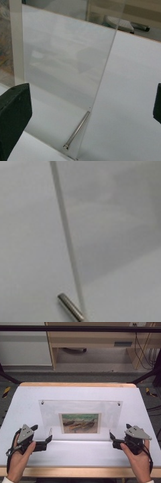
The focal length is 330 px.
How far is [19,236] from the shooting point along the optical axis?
0.255m

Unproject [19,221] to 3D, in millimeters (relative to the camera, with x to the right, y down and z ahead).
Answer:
(-49, -17, 268)

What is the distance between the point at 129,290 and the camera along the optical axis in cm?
19.9

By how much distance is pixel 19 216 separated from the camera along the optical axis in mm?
273

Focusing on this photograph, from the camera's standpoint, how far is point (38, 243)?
24.8cm

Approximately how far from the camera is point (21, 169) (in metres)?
0.327

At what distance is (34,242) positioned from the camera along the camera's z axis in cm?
25.0

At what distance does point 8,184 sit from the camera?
309mm

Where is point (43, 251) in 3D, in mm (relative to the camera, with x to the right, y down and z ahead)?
(-27, 7, 242)

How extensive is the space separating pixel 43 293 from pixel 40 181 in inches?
5.20

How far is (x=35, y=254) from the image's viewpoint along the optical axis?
240 millimetres

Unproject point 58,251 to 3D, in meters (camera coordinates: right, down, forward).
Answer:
(-0.016, 0.007, 0.241)

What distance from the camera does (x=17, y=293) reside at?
0.704 feet
